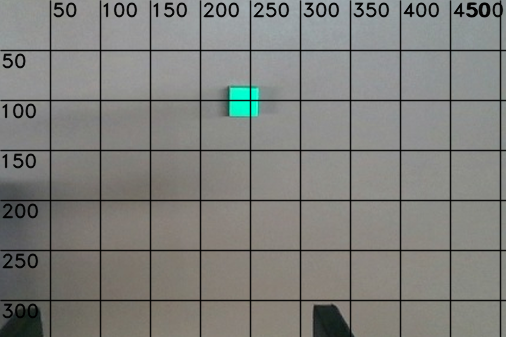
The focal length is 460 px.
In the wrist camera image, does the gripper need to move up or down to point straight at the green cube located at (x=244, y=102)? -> up
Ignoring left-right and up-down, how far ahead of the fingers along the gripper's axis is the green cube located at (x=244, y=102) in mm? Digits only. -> 406
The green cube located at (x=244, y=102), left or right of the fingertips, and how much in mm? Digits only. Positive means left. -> -56
